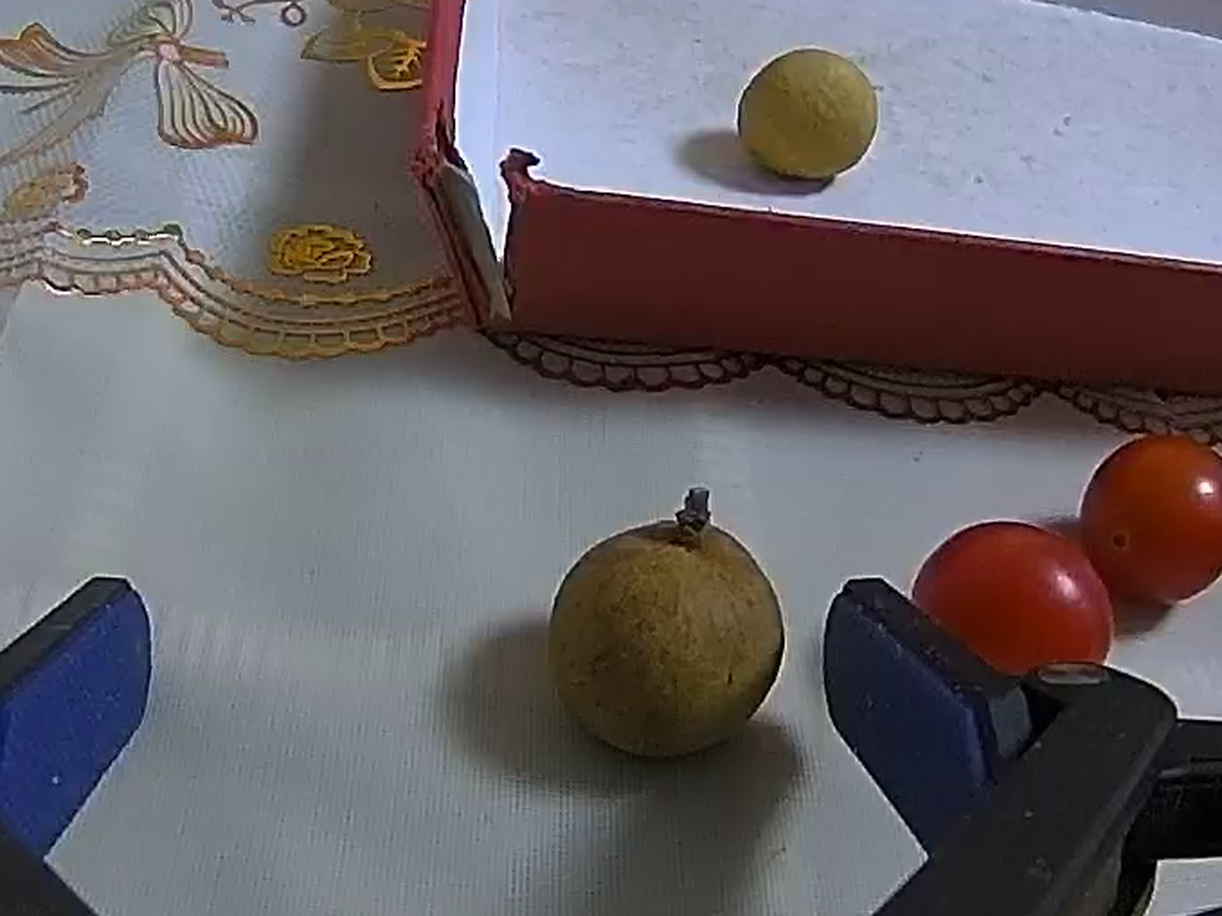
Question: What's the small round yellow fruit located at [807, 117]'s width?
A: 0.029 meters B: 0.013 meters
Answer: A

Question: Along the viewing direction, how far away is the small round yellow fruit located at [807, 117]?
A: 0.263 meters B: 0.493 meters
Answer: A

